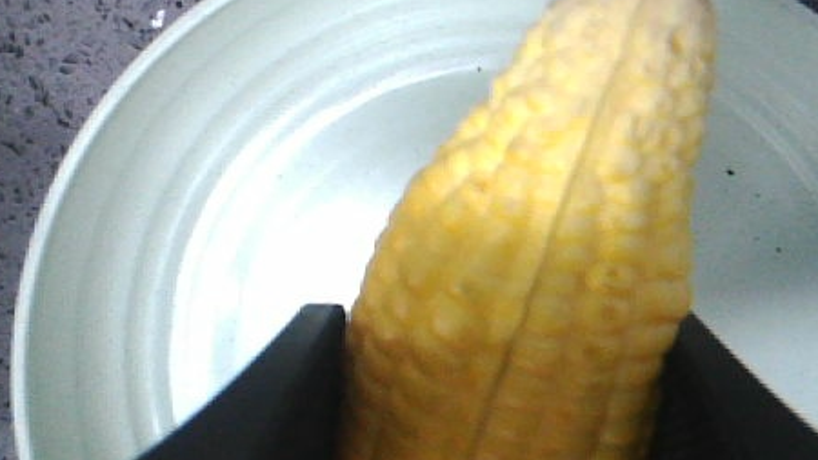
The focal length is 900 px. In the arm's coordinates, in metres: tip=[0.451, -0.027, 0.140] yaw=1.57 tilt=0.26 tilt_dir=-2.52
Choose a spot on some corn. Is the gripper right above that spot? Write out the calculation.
Corn: pixel (524, 300)
Where the gripper would land: (497, 371)
Gap right in the picture: about 0.005 m
Gap up in the picture: about 0.017 m
Picture right, in the arm's axes = (cos(yaw), sin(yaw)) = (cos(1.57), sin(1.57)) = (0.001, 1.000)
Picture up, in the arm's axes = (-sin(yaw), cos(yaw)) = (-1.000, 0.001)
Move = gap right * picture right + gap up * picture up = 0.005 * (0.001, 1.000) + 0.017 * (-1.000, 0.001) = (-0.017, 0.005) m
Target = tip + move = (0.451, -0.027) + (-0.017, 0.005) = (0.434, -0.022) m
Distance to move = sqrt((-0.017)^2 + 0.005^2) = 0.018 m
Lined up (within 0.02 m)? 0.018 < 0.02, so yes
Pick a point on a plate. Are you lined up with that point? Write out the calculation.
Plate: pixel (226, 191)
Where the gripper would land: (497, 371)
Gap right in the picture: about -0.068 m
Gap up in the picture: about 0.007 m
Picture right, in the arm's axes = (cos(yaw), sin(yaw)) = (cos(1.57), sin(1.57)) = (0.001, 1.000)
Picture up, in the arm's axes = (-sin(yaw), cos(yaw)) = (-1.000, 0.001)
Move = gap right * picture right + gap up * picture up = -0.068 * (0.001, 1.000) + 0.007 * (-1.000, 0.001) = (-0.007, -0.068) m
Target = tip + move = (0.451, -0.027) + (-0.007, -0.068) = (0.444, -0.095) m
Distance to move = sqrt((-0.007)^2 + (-0.068)^2) = 0.068 m
Lined up (within 0.02 m)? 0.068 >= 0.02, so no
